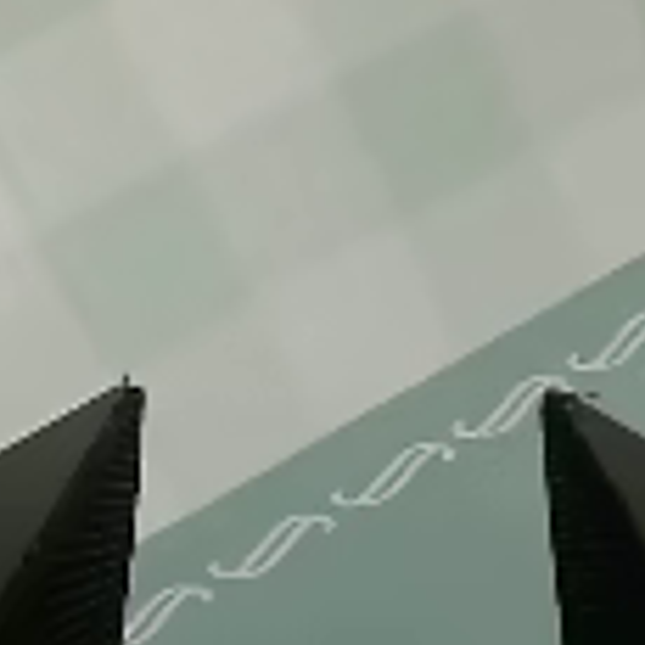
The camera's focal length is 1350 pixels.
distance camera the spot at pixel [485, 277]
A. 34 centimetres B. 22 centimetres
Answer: A
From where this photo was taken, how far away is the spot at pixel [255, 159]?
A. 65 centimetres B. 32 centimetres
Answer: B
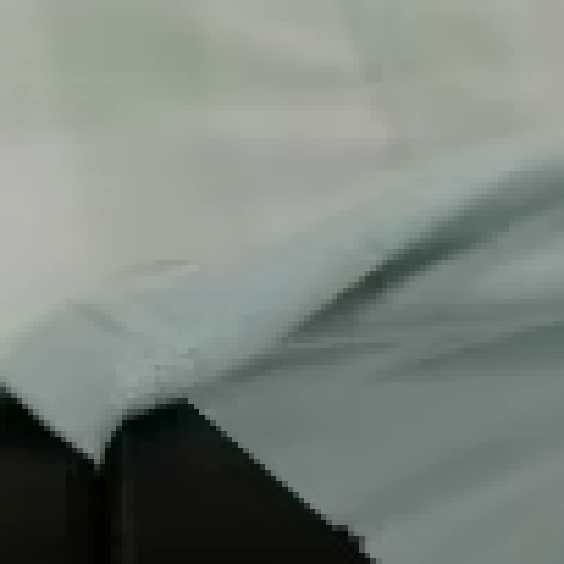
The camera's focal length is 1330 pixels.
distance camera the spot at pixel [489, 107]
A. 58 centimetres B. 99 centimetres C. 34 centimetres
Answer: C
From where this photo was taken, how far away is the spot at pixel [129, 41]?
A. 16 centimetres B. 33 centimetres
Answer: B
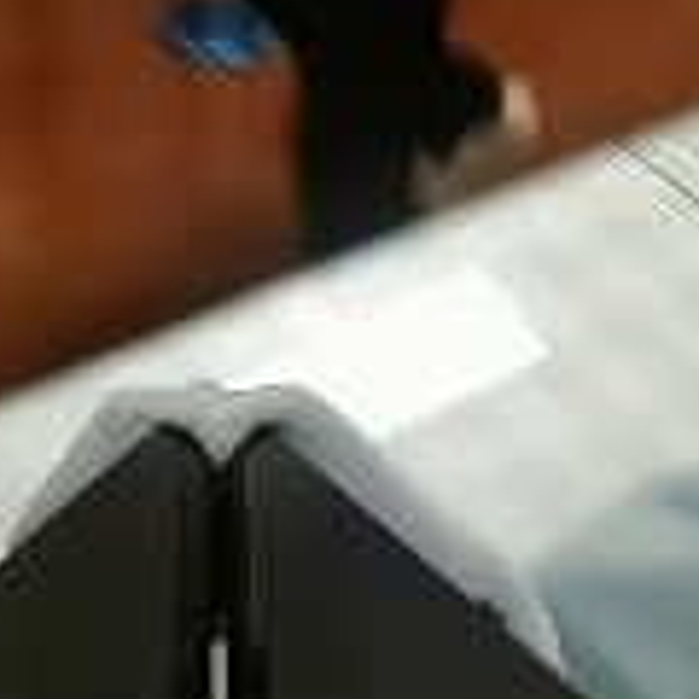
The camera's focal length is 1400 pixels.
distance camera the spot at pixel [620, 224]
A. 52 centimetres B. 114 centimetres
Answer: B
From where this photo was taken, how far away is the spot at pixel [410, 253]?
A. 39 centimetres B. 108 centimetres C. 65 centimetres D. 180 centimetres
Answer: B
